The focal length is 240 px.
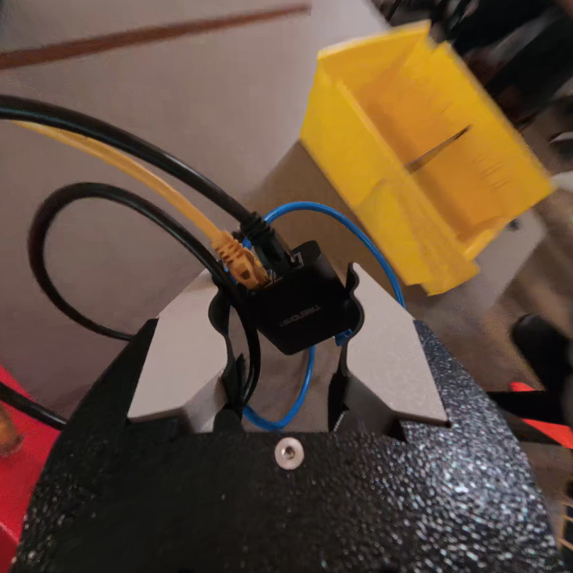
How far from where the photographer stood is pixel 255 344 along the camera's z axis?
0.12 meters

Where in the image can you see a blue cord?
(373,249)

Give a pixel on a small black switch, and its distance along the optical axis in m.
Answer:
(297,310), 0.122 m

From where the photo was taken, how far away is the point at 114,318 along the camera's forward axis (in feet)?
0.75

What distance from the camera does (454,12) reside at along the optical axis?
4.908 ft

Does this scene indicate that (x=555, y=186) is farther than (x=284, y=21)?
Yes

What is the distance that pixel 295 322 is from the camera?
0.13 meters

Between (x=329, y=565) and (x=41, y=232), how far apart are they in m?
0.16

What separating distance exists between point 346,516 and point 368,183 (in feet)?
1.02

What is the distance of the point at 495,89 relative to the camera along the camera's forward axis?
4.437ft

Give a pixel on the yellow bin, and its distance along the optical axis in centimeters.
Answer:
(356,149), 27.4 centimeters

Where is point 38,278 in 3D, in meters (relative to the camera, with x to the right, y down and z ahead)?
(-0.132, -0.004, 0.128)

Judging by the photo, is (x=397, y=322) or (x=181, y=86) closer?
(x=397, y=322)

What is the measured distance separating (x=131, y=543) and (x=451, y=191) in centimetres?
50.8

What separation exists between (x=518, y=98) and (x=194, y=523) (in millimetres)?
2160

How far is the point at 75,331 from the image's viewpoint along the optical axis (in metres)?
0.22

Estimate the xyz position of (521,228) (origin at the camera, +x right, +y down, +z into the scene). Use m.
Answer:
(0.439, -0.108, 0.449)

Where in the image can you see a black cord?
(263, 235)

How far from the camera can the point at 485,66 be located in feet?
4.55

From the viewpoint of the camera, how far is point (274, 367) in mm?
262

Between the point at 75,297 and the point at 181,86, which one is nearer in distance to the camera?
the point at 75,297

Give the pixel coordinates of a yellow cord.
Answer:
[235, 263]
